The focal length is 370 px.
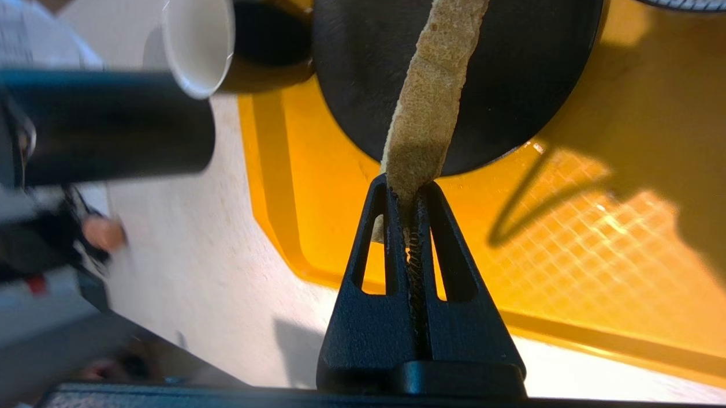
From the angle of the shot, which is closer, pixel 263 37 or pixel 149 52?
pixel 263 37

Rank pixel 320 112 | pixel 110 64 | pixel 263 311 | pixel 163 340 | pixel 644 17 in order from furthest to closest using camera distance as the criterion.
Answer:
1. pixel 163 340
2. pixel 110 64
3. pixel 263 311
4. pixel 320 112
5. pixel 644 17

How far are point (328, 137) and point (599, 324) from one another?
0.814 feet

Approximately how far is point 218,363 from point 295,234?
283 mm

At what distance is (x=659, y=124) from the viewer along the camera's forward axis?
196 millimetres

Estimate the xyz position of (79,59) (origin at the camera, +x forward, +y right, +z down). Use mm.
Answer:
(600, -456, -234)

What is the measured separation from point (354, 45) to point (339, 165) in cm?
10.2

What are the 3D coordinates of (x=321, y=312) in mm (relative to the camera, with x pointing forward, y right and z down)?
(384, -43, 111)

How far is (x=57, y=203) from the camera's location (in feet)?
2.625

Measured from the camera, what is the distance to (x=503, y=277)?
262 millimetres

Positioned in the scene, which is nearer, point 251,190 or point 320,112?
point 320,112

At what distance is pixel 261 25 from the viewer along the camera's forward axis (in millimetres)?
270

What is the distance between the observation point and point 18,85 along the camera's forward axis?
334 millimetres

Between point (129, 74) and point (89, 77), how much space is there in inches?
1.64

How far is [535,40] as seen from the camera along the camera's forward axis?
20.6 centimetres

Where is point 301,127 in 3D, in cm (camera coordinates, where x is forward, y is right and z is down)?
(35.4, -5.8, -7.2)

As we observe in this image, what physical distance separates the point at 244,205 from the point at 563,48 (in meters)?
0.344

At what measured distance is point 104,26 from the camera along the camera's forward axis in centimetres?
53.9

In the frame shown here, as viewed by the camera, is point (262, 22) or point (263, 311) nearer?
point (262, 22)

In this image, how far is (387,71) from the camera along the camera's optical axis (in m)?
0.271

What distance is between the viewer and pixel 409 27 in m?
0.253

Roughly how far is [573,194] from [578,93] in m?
0.060

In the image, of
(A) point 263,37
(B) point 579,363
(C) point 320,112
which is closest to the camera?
(B) point 579,363
